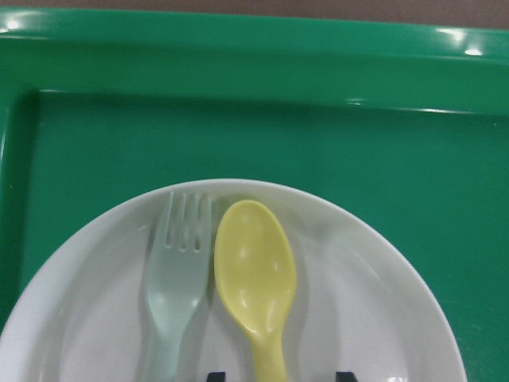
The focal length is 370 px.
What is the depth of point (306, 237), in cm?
16.2
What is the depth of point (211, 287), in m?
0.160
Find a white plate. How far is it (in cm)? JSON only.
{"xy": [367, 317], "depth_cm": 16.0}
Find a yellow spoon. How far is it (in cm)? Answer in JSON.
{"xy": [255, 272], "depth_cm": 15.3}
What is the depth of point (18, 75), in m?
0.164
